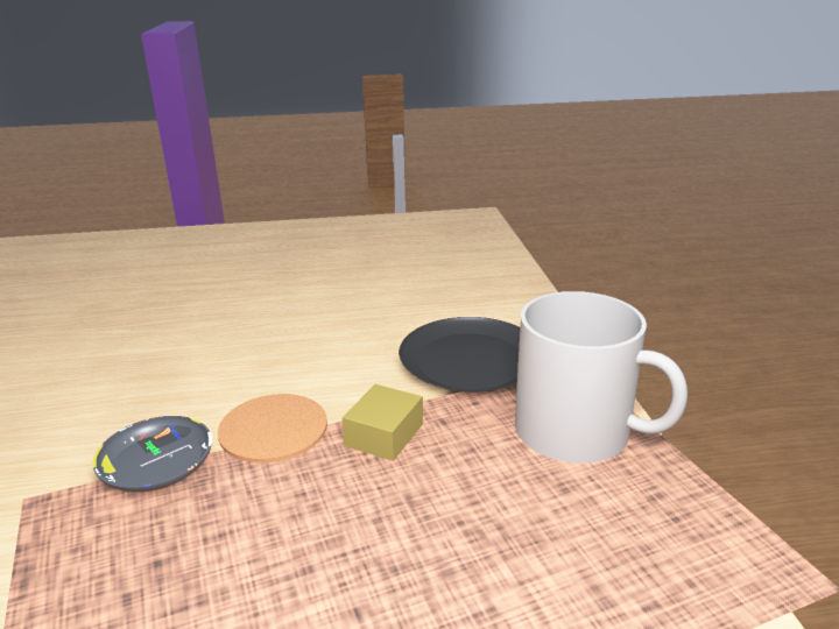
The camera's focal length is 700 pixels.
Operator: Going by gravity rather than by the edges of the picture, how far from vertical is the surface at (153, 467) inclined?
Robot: About 90°.
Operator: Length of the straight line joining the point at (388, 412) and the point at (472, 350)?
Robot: About 0.154 m.
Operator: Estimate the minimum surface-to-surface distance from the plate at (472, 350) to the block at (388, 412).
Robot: About 0.038 m.
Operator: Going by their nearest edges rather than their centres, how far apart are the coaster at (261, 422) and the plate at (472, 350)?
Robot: About 0.082 m.
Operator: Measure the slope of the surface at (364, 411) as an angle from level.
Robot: About 0°.
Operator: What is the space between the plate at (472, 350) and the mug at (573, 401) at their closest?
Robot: About 0.013 m.
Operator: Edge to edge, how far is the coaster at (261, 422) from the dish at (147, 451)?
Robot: About 0.008 m.
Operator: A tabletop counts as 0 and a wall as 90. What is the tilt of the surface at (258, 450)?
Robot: About 0°.
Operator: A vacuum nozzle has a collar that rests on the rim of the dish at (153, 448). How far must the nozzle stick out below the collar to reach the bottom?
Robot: About 0.010 m.
